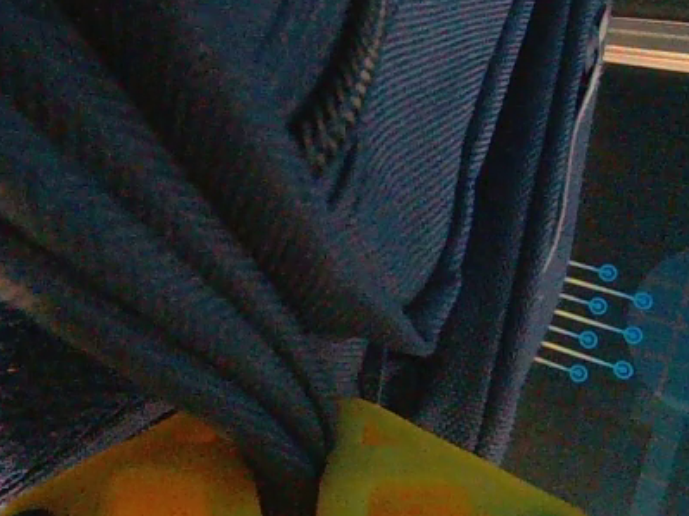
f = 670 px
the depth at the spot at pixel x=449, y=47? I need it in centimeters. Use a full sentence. From where the picture was taken, the spot at pixel x=449, y=47 is about 16.7 cm away.
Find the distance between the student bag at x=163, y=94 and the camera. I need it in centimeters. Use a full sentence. The estimated depth of the student bag at x=163, y=94 from the camera is 8.0 cm.
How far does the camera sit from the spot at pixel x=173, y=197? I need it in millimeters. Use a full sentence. In this image, the depth of the spot at pixel x=173, y=197 is roughly 75 mm.
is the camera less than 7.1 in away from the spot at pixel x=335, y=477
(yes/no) yes
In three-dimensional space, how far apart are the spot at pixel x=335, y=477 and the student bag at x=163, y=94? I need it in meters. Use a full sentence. Between the spot at pixel x=335, y=477 and the student bag at x=163, y=94, the distance is 0.049 m.
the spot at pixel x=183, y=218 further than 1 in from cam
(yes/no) yes
